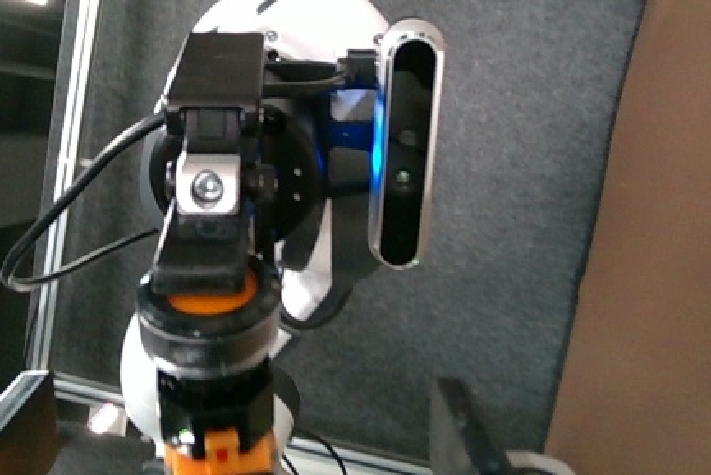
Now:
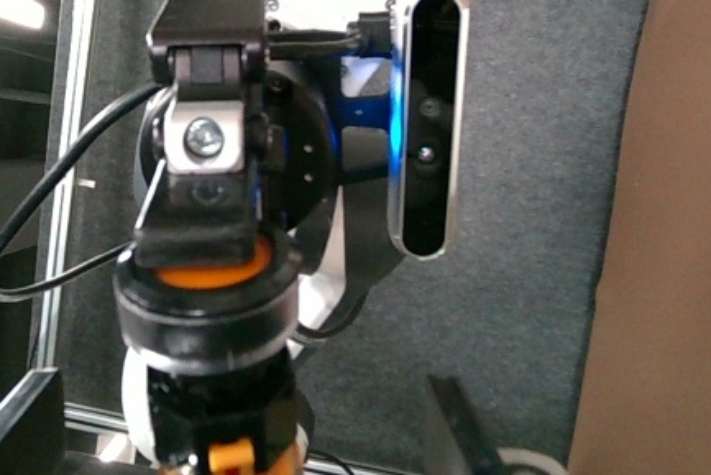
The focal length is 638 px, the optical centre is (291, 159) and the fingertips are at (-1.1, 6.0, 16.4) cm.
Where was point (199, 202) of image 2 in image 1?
[202, 236]
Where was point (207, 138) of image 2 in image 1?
[210, 186]
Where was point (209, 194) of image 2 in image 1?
[210, 230]
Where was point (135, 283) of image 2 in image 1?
[151, 307]
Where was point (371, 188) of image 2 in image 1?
[356, 200]
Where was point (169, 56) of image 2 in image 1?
[181, 114]
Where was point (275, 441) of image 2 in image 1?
[255, 429]
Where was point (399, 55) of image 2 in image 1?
[382, 89]
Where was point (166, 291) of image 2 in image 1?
[175, 315]
